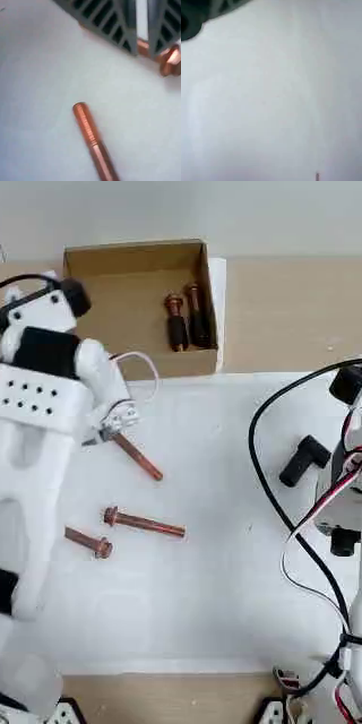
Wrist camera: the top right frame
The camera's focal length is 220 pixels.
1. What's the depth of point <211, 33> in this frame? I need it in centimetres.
19.3
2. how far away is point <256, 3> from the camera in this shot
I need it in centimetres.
18.0
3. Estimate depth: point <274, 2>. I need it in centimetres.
18.0
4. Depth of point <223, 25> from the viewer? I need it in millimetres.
189
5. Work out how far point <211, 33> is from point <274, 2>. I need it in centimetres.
6.2
